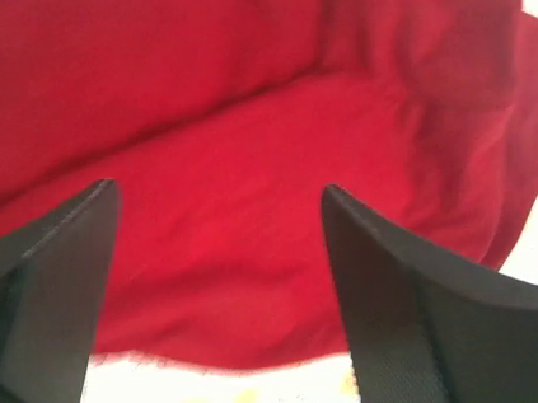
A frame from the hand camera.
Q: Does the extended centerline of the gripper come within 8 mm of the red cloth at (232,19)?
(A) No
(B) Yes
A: (A) No
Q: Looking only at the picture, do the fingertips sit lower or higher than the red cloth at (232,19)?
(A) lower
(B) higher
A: (A) lower
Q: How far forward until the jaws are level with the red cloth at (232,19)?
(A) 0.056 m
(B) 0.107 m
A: (B) 0.107 m
